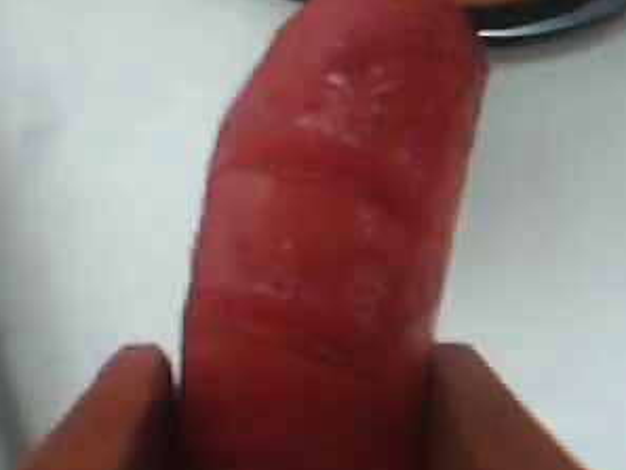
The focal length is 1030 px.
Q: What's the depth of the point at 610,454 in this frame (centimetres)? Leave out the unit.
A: 17.0
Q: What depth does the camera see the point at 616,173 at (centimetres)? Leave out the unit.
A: 16.3
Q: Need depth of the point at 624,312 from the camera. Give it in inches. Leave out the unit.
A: 6.5
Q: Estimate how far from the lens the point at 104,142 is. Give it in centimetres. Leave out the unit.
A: 20.3
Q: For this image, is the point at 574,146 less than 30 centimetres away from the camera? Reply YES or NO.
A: YES
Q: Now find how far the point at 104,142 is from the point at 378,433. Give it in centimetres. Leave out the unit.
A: 12.2
